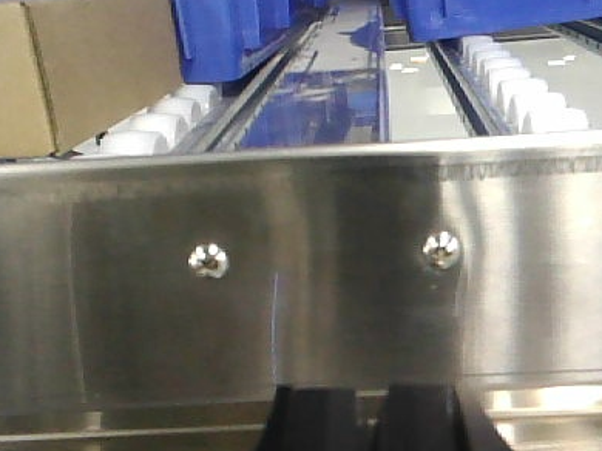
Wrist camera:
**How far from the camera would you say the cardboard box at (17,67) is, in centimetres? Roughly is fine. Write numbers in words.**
Twenty-seven centimetres

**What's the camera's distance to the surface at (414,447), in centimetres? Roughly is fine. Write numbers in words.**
Ten centimetres

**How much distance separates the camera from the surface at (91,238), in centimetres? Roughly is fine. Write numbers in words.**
Twenty centimetres

